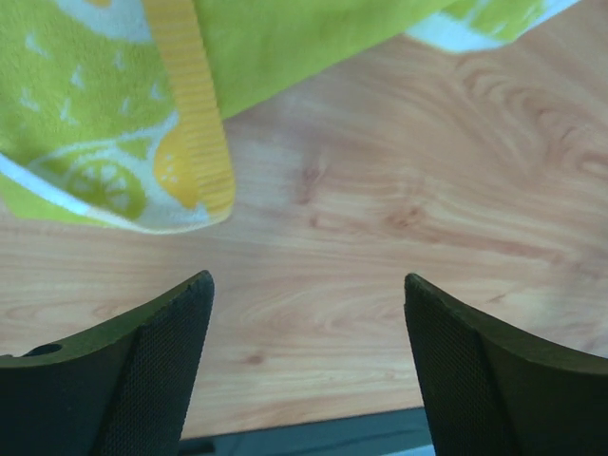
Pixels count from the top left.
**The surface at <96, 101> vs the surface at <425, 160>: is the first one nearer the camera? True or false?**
true

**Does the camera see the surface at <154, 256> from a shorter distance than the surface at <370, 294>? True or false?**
true

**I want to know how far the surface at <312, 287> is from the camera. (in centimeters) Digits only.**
28.2

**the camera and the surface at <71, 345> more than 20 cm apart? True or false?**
false

